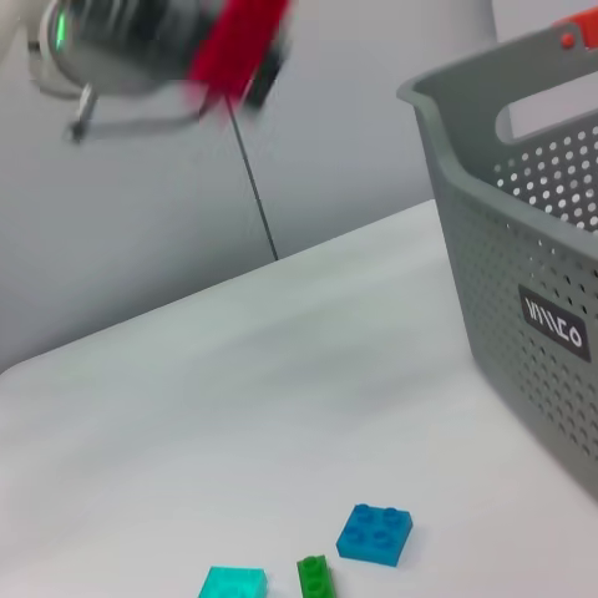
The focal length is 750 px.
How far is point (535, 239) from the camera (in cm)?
34.2
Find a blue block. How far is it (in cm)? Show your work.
Pixel: (375, 535)
Edges: (344, 528), (405, 539)
Size in the image = √((405 − 344)² + (539 − 528)²) = 62 px
Actual size ≈ 3.3 cm
Distance from the camera = focal length × actual size / size in the image = 750 × 3.3 / 62 = 39.9 cm
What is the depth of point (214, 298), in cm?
76.1
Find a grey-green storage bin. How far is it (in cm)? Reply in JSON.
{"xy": [550, 318], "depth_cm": 35.6}
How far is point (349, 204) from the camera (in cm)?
83.6
